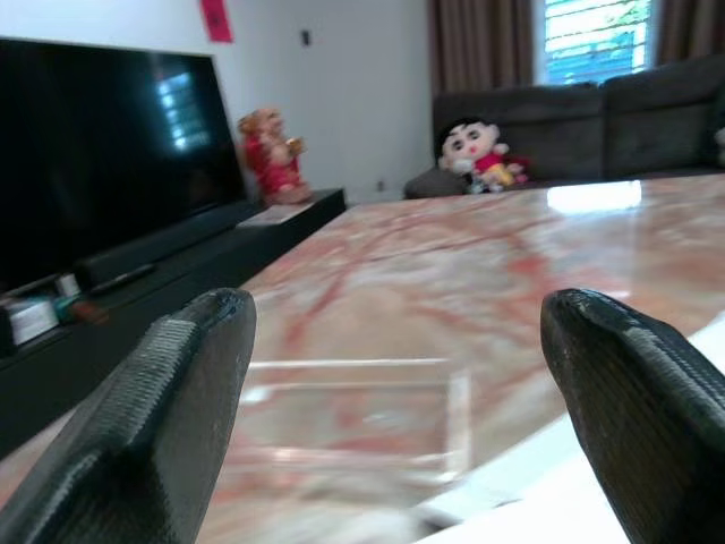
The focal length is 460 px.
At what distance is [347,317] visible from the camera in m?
0.46

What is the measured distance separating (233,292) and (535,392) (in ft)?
0.86

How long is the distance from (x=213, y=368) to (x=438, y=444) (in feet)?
0.73

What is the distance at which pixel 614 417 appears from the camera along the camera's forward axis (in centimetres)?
7.3

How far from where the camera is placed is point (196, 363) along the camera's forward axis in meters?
0.07

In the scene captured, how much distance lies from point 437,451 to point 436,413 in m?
0.04

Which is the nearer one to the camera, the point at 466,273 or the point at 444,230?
the point at 466,273

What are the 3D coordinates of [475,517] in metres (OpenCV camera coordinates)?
(0.043, 0.097, 0.175)

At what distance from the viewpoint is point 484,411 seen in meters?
0.29

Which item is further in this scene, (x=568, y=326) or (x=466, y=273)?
(x=466, y=273)

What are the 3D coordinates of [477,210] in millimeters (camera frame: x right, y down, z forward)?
(189, -96, 768)

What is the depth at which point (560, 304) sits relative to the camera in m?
0.09

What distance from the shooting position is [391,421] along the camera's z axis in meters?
0.29

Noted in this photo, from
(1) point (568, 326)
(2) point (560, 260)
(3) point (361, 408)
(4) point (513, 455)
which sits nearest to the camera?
(1) point (568, 326)

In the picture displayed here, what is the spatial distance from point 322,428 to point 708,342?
0.26 metres

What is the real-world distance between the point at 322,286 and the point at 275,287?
2.58 inches

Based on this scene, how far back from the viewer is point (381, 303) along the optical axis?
0.47 metres

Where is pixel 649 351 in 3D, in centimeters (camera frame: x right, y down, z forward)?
(4.2, 1.3, 6.7)

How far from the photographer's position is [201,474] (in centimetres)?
7.1

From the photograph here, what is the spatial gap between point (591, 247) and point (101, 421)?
557mm

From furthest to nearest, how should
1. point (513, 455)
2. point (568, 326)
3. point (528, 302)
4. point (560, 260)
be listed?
point (560, 260)
point (528, 302)
point (513, 455)
point (568, 326)

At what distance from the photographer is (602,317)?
7.8 cm

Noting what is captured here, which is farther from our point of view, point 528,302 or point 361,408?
point 528,302
